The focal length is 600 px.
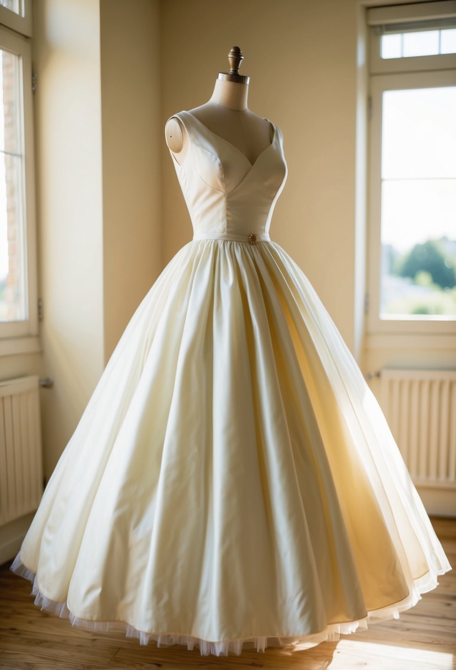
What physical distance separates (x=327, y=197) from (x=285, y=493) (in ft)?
5.80

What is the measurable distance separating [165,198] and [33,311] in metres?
0.93

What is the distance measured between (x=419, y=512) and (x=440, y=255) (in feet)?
5.11

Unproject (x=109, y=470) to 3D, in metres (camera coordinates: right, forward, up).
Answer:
(-0.32, 1.64, -0.37)

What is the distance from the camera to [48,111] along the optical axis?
251 centimetres

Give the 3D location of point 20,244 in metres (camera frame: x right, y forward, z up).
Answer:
(-0.86, 2.50, 0.37)

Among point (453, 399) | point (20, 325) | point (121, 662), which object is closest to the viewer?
point (121, 662)

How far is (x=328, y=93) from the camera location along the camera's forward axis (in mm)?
2842

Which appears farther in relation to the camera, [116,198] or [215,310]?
[116,198]

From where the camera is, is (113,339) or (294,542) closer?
(294,542)

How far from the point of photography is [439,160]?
3.01 m

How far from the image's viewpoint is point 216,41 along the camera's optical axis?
295cm

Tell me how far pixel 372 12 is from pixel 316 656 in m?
2.80

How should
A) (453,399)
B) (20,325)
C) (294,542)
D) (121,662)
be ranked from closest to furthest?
(294,542) < (121,662) < (20,325) < (453,399)

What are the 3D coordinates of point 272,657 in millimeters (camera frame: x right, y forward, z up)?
(135, 1832, -978)

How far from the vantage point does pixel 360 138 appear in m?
2.88

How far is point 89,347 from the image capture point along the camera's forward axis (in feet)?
8.31

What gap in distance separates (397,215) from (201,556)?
2.17 meters

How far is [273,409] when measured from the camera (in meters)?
1.57

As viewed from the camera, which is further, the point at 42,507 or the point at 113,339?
the point at 113,339

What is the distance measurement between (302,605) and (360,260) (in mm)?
1907

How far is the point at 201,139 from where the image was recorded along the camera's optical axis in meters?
1.83

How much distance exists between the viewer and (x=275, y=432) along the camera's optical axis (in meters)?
1.55
